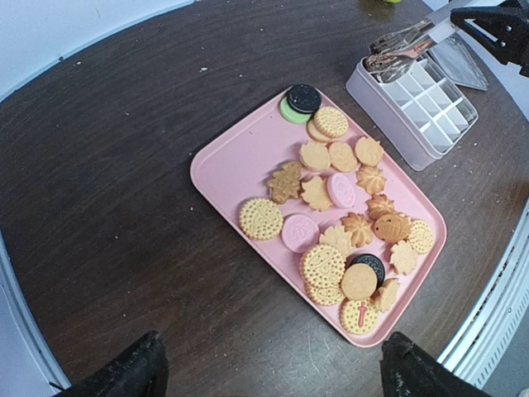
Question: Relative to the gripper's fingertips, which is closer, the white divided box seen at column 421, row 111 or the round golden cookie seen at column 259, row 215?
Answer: round golden cookie

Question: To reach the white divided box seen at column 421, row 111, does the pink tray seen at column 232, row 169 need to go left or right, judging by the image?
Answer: right

